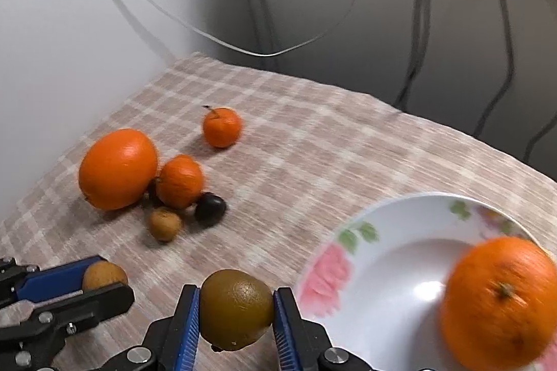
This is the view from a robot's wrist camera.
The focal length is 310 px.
From the camera's viewpoint, the closer of the stemmed mandarin and the flowered plate is the flowered plate.
Of the two, the greenish-brown fruit seen at (236, 308) and the small brown fruit seen at (165, 223), the farther is the small brown fruit.
Measured across, the stemmed mandarin comes to 1.5 inches.
